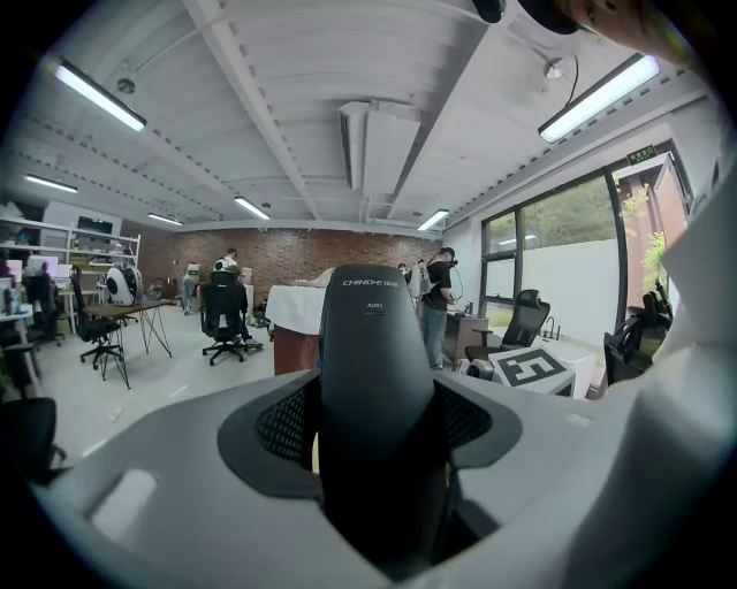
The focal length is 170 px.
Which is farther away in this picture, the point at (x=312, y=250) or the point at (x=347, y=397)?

the point at (x=312, y=250)

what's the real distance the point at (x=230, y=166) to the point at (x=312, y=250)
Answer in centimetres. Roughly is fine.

251 centimetres

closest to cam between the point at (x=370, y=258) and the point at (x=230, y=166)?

the point at (x=230, y=166)

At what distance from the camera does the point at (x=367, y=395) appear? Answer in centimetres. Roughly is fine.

9 centimetres

